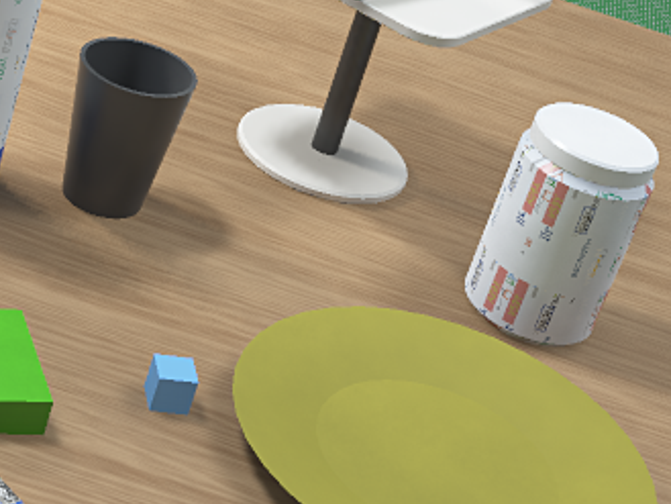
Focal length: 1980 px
Estimate the distance that separates the cup at pixel (x=123, y=123) and the jar at pixel (x=561, y=225). (Unit: centimeters) Number only.
27
Distance of the jar at pixel (x=561, y=225) from the lens, in centimeters? Number only.
120
Where along the depth axis is the cup at pixel (x=123, y=123), counting from the camera, in centimeters? Number only.
118
